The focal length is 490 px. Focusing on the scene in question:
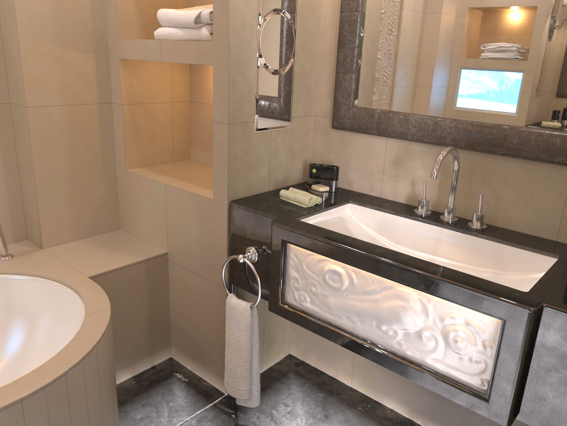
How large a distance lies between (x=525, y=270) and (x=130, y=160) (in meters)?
1.67

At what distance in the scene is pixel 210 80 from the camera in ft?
7.52

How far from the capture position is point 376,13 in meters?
1.78

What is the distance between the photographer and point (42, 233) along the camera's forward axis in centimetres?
210

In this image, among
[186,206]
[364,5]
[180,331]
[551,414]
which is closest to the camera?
[551,414]

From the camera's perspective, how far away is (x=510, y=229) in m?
1.64

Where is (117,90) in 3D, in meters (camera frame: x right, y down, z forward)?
(-0.72, -0.54, 2.14)

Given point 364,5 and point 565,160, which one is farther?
point 364,5

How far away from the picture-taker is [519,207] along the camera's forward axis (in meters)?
1.61

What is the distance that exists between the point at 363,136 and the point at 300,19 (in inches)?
20.0

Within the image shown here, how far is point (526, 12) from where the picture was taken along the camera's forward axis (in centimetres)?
147

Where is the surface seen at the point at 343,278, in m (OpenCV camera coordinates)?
(0.18, 0.20, 1.50)

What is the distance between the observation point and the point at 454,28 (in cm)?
161

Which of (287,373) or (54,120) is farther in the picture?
(287,373)

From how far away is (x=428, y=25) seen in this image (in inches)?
65.7

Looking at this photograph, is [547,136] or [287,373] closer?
[547,136]

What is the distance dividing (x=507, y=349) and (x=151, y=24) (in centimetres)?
189

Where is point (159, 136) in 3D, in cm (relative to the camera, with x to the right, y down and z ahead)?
(-59, -36, 234)

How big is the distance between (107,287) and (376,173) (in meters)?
1.16

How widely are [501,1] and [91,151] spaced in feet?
5.59

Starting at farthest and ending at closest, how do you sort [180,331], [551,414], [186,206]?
1. [180,331]
2. [186,206]
3. [551,414]

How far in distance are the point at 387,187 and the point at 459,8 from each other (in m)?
0.67

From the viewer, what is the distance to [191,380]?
2.15 meters
